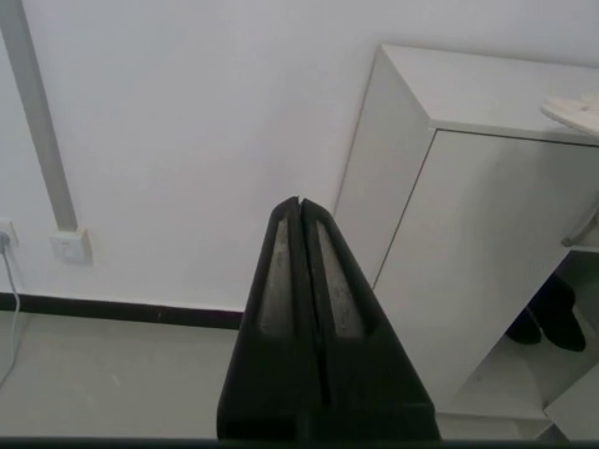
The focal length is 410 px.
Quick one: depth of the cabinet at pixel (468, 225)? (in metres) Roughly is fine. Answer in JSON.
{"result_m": 0.46}
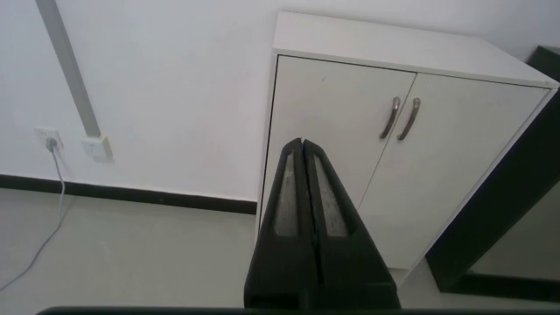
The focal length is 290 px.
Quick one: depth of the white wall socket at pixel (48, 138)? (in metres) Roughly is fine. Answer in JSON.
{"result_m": 0.87}
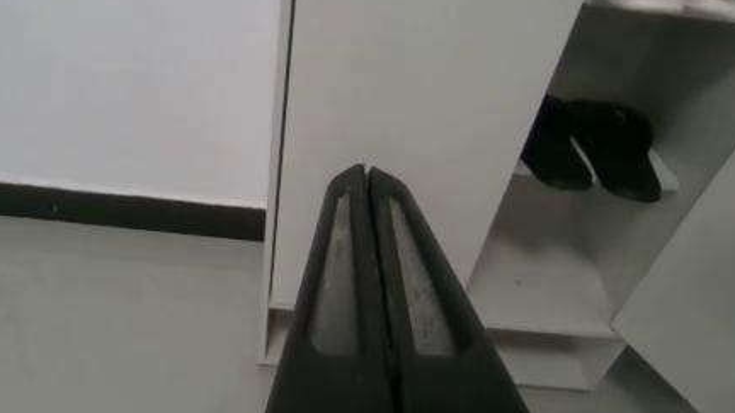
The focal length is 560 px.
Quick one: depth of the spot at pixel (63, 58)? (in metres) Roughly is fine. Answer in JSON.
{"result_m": 0.70}
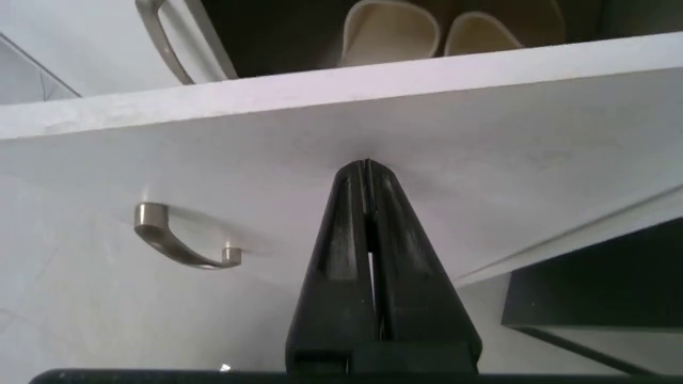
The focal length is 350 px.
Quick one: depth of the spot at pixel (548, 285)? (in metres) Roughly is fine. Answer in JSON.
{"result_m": 0.70}
